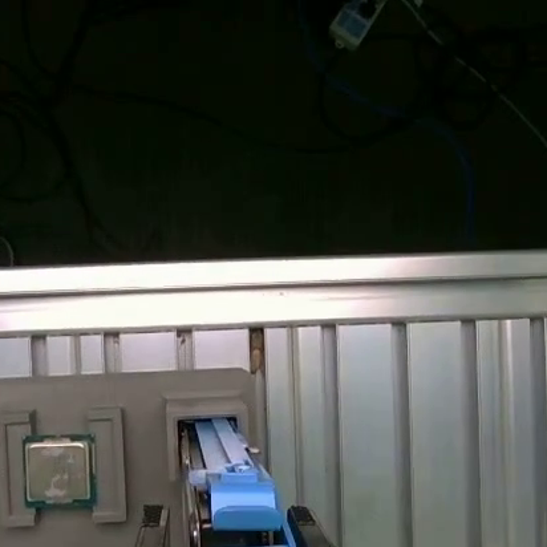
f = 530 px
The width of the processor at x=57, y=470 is 4 centimeters.
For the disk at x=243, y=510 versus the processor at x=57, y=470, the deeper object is the processor.
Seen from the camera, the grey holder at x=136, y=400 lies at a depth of 28 centimeters.
